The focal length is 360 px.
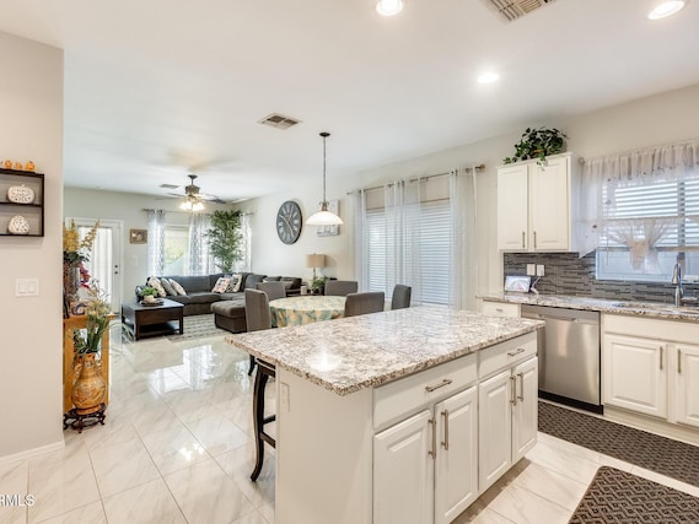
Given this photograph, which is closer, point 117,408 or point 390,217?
point 117,408

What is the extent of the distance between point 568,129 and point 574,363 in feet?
7.33

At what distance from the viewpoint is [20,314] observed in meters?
2.25

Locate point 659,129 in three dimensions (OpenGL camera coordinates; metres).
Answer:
(2.60, 1.12, -3.11)

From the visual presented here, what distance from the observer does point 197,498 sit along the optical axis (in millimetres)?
1941

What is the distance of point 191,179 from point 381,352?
569cm

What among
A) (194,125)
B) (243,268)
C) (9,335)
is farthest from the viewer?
(243,268)

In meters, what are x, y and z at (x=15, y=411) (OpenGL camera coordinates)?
(-2.13, -0.96, -2.24)

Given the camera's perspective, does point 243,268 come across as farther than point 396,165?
Yes

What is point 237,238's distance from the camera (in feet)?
27.8

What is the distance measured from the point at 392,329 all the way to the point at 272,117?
251 centimetres

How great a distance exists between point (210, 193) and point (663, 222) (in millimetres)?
7215

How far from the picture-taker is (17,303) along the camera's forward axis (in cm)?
224

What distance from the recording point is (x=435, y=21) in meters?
2.13

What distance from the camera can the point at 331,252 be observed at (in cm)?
632

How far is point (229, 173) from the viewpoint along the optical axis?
231 inches

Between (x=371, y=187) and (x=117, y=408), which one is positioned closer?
(x=117, y=408)

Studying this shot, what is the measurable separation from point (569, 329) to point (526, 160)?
167cm

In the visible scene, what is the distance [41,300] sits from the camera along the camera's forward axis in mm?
2316

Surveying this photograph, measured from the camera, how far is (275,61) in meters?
2.54

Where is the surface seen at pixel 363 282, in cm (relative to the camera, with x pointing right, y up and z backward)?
(20, -33, -562)

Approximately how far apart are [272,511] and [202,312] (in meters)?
5.93

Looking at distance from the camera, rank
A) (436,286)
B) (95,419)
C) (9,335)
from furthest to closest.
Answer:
(436,286), (95,419), (9,335)
